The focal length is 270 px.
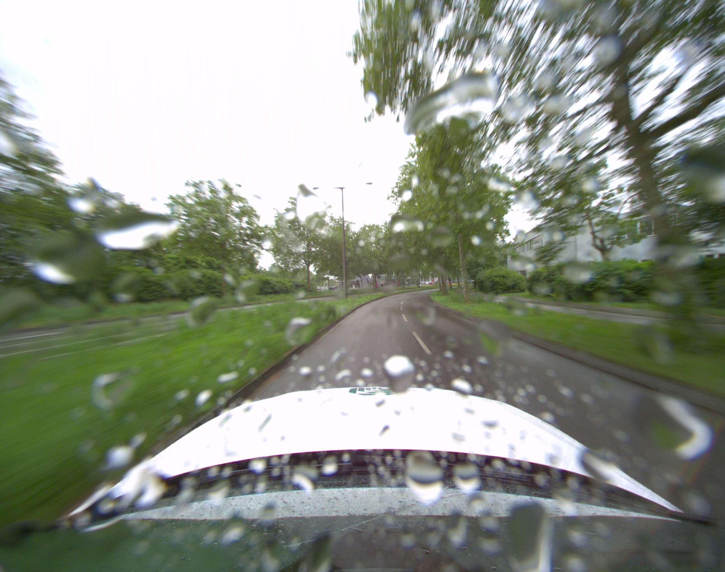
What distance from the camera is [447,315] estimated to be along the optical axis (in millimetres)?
14791

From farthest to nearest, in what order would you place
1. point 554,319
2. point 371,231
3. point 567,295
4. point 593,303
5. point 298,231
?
point 371,231 → point 298,231 → point 567,295 → point 593,303 → point 554,319

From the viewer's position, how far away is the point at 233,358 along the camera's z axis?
4.42m

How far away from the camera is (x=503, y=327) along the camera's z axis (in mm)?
9332

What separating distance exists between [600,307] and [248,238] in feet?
86.6

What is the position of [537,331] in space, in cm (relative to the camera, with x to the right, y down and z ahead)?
(487, 134, 778)

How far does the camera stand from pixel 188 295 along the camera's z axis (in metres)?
28.0

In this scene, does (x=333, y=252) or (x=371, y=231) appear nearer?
(x=333, y=252)

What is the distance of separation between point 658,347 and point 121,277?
29.9 metres

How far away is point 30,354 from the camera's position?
4006 mm

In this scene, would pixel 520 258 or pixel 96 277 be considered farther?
pixel 96 277

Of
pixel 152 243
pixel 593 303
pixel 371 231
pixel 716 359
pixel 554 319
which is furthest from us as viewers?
pixel 371 231

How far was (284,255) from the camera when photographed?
36.3 meters

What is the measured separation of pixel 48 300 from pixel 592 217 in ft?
102

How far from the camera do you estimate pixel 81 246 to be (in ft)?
66.2

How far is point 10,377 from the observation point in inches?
136

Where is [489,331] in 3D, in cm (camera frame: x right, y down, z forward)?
(420, 161, 936)

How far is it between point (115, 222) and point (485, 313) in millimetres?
43900

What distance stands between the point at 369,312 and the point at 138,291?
20.9m

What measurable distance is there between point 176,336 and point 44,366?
1.81 meters

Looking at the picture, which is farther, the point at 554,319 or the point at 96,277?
the point at 96,277

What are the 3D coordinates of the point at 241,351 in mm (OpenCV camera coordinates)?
(-2298, 1206, 4942)

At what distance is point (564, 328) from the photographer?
7.95m
